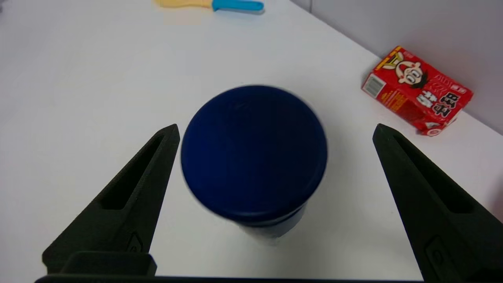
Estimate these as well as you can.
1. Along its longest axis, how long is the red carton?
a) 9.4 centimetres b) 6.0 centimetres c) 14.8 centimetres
a
